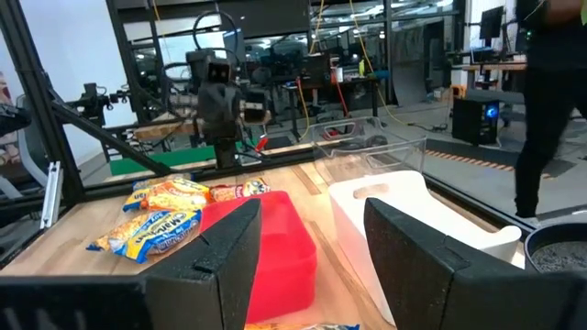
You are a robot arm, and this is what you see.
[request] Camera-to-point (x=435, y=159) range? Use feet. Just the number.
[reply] 10.2
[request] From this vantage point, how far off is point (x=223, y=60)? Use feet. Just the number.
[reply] 1.8
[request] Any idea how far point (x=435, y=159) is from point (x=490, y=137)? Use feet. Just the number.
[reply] 2.6
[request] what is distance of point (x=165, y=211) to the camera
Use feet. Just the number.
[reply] 1.7
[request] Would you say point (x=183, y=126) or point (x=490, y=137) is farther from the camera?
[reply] point (x=490, y=137)
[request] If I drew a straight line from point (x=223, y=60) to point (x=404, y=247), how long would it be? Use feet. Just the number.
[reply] 1.8
